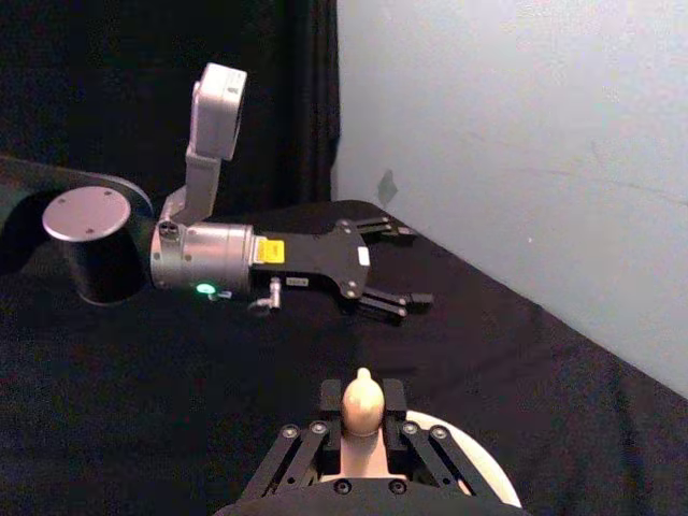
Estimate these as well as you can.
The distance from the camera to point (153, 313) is 0.49 metres.
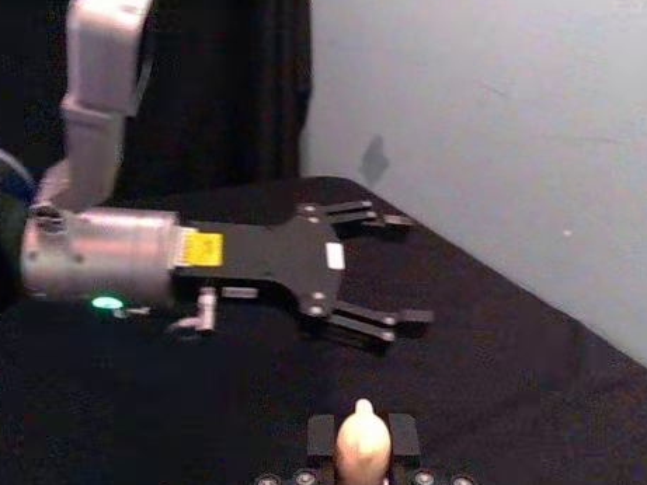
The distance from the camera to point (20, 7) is 0.76 metres.
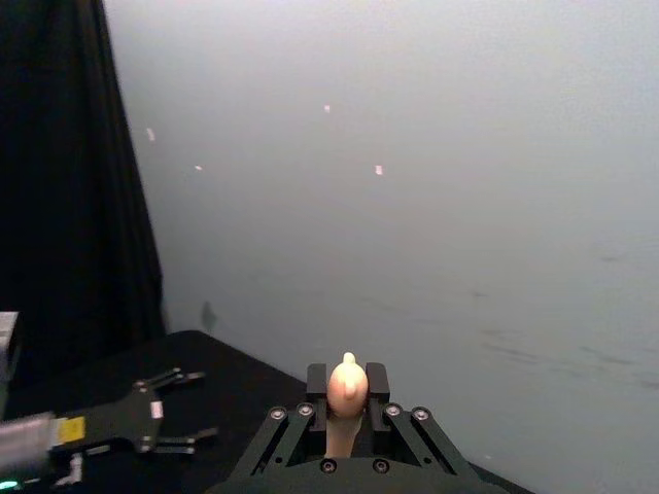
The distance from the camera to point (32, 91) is 0.85 metres.
